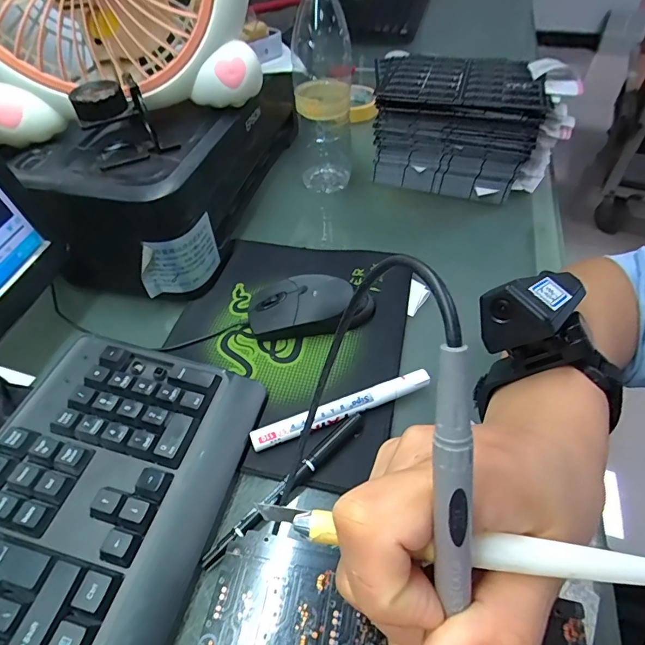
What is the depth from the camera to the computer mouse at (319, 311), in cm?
38.5
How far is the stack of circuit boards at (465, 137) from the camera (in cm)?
52.0
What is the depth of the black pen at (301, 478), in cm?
29.4
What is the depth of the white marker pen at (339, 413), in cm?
32.7
